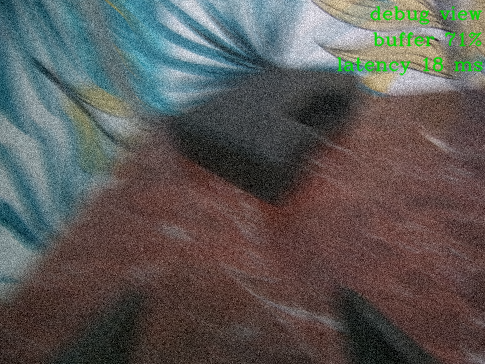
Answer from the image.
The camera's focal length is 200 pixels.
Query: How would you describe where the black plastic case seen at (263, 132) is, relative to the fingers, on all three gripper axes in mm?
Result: right 25 mm, up 34 mm, forward 149 mm
